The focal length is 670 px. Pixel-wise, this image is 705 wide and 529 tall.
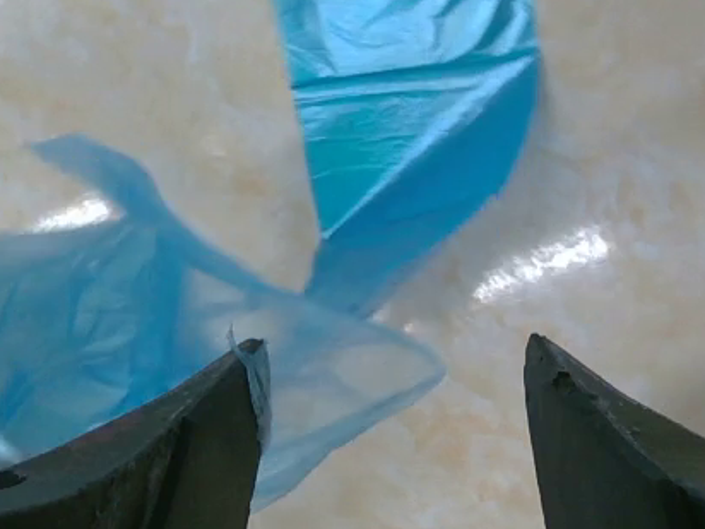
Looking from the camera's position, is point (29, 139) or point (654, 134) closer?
point (654, 134)

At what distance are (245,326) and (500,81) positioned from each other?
0.183m

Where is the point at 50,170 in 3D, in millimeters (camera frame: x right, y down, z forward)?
(-158, -50, 367)

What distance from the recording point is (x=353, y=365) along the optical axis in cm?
35.6

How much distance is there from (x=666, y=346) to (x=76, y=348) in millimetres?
319

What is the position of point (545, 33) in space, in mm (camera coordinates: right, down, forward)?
(82, -98, 277)

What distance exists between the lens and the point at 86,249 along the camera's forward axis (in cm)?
37.8

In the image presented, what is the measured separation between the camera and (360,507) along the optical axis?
0.386 m

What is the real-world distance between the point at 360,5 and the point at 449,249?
0.117 meters

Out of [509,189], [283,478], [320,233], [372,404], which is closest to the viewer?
[509,189]

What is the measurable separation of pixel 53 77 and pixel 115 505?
32.6 cm

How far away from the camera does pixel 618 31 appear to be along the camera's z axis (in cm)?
26.9

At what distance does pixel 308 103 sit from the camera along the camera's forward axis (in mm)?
315

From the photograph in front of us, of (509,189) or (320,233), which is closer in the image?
(509,189)

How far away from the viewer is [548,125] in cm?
28.9

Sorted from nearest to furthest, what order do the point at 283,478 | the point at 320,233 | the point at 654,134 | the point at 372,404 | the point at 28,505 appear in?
the point at 28,505 < the point at 654,134 < the point at 320,233 < the point at 372,404 < the point at 283,478

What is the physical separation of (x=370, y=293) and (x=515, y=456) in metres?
0.116

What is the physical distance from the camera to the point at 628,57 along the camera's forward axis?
0.271 metres

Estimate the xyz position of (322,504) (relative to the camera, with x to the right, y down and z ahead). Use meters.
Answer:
(-0.017, 0.139, 0.392)

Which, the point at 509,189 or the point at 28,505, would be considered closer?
the point at 28,505

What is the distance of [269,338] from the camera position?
0.363 metres

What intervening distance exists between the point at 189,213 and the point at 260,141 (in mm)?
57

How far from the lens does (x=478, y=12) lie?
0.281m
